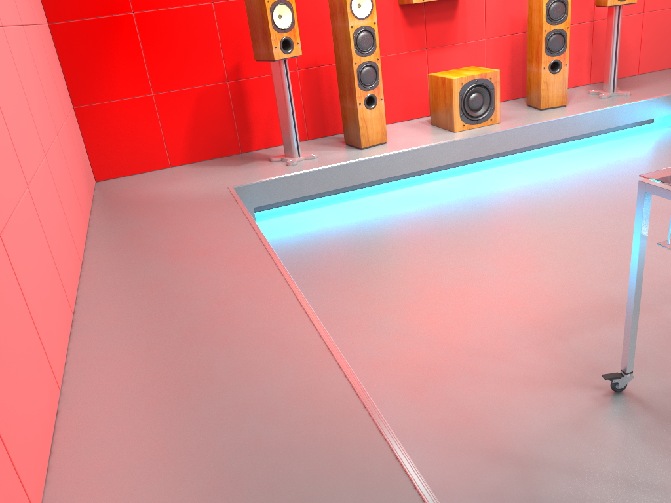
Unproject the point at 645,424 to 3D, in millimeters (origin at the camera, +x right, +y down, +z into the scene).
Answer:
(877, 491, 1646)

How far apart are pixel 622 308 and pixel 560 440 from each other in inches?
31.2

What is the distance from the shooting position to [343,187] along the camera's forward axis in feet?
11.9

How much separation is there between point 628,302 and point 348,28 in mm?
2507

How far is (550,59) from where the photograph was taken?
410cm

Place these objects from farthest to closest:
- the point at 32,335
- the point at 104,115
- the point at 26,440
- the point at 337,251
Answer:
the point at 104,115, the point at 337,251, the point at 32,335, the point at 26,440

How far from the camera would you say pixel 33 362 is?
1.51 m

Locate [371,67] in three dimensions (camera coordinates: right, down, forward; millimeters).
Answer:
(226, -1168, 3679)

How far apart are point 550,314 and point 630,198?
134cm

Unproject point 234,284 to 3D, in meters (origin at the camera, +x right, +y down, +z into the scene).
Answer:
(-0.38, 0.13, 2.22)

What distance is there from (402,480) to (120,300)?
4.59ft

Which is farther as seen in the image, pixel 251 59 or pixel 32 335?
pixel 251 59

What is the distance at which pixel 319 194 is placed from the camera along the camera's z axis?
12.5ft

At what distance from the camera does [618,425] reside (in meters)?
1.66

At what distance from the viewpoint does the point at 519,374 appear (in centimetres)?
192

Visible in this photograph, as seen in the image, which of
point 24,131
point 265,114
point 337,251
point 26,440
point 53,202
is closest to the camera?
point 26,440

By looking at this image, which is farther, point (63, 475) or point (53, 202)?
point (53, 202)

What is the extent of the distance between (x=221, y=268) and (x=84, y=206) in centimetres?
118

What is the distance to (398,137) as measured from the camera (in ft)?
13.2

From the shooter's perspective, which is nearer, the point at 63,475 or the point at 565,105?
the point at 63,475

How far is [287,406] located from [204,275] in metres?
0.95

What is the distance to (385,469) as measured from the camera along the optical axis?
4.20 ft

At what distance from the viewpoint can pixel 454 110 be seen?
12.8 feet
